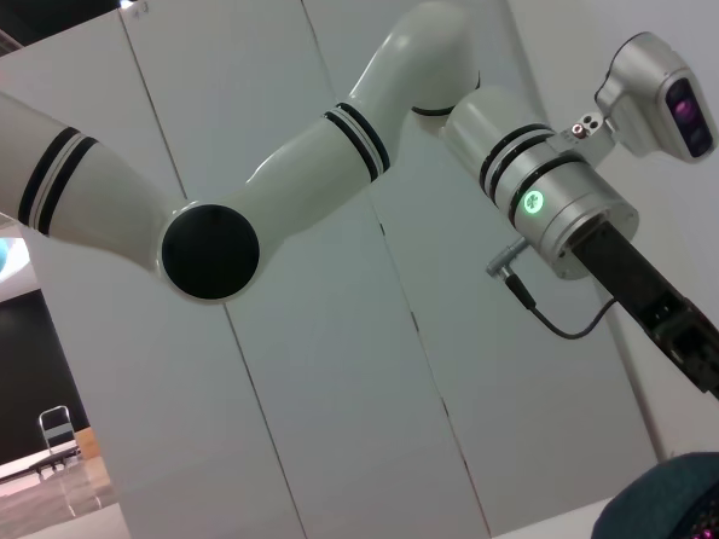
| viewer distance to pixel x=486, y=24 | 1348 mm |
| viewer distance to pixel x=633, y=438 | 1391 mm |
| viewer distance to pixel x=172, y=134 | 1440 mm |
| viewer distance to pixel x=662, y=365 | 1245 mm |
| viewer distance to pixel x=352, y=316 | 1431 mm |
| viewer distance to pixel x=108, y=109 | 1454 mm |
